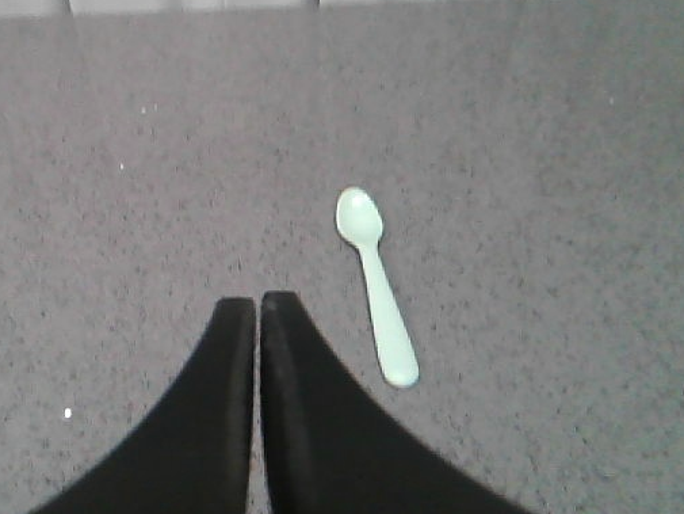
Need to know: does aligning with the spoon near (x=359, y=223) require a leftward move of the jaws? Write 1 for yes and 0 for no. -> 0
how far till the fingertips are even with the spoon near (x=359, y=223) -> Approximately 13.0 inches
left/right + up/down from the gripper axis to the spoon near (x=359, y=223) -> 3.2 inches right, 5.6 inches down
